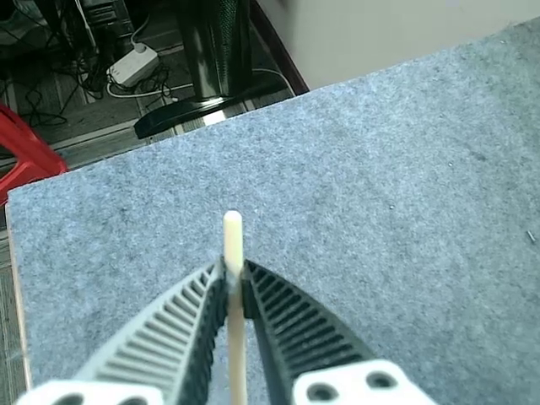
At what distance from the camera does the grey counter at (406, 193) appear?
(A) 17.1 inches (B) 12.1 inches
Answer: B
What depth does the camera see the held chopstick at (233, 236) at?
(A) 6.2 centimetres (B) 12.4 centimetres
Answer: B
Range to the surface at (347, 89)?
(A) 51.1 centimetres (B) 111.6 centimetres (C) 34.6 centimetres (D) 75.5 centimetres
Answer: C
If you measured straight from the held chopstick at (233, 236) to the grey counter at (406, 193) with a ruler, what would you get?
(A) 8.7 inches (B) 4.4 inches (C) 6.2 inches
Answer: A
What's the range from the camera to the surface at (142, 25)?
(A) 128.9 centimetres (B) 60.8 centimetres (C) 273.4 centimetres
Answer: A
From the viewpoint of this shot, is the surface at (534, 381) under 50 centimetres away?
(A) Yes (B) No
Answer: A
